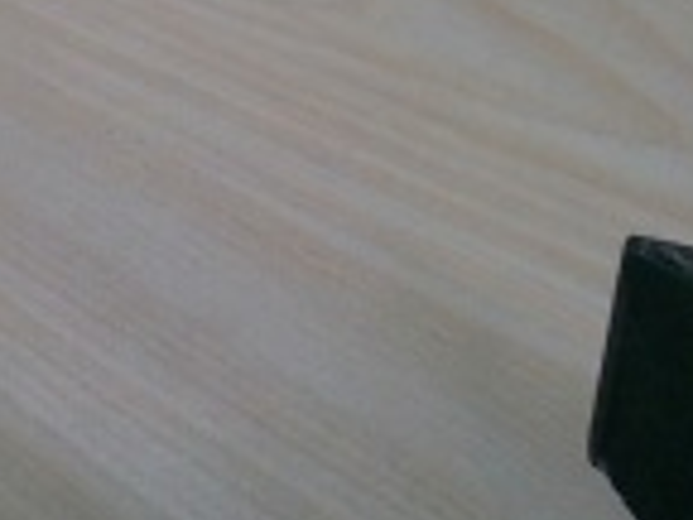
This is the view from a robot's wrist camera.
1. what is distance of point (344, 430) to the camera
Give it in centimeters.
14.1 centimeters
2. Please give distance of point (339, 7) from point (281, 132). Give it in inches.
1.3 inches
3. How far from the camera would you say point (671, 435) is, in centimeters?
9.1 centimeters
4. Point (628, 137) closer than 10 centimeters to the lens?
no
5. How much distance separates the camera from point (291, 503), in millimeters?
134 millimeters
